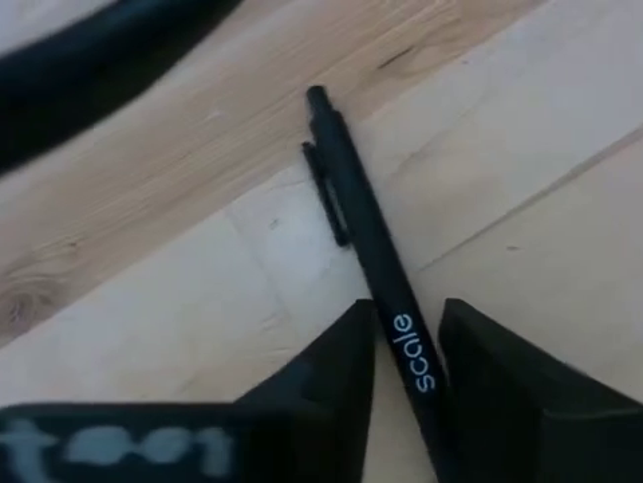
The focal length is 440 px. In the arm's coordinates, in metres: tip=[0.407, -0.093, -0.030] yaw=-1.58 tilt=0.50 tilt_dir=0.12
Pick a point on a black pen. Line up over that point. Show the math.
Black pen: at (361, 201)
Where the gripper would land: (415, 321)
Gap right in the picture ≈ -0.010 m
Gap up in the picture ≈ 0.024 m
Picture right, in the arm's axes = (cos(yaw), sin(yaw)) = (cos(-1.58), sin(-1.58)) = (-0.009, -1.000)
Picture up, in the arm's axes = (-sin(yaw), cos(yaw)) = (1.000, -0.009)
Move = gap right × picture right + gap up × picture up = -0.010 × (-0.009, -1.000) + 0.024 × (1.000, -0.009) = (0.024, 0.010) m
New position = tip + move = (0.407, -0.093) + (0.024, 0.010) = (0.431, -0.083) m
Distance to move = √(0.024² + 0.010²) = 0.026 m
Lined up before moving (within 0.02 m)? 0.026 ≥ 0.02, so no
